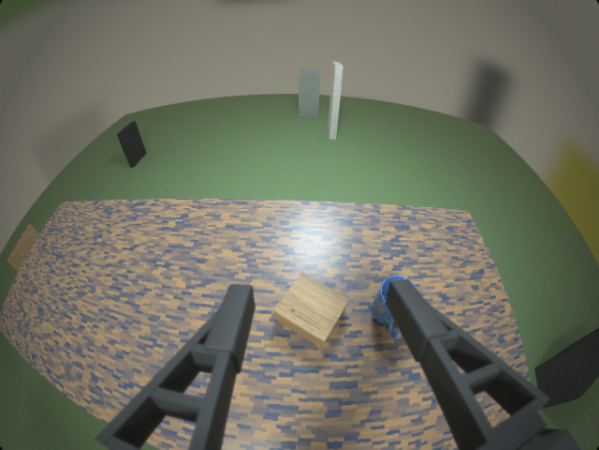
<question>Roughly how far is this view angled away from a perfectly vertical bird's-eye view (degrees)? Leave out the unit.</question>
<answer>42</answer>
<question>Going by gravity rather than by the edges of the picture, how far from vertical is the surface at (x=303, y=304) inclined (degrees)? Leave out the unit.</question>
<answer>90</answer>
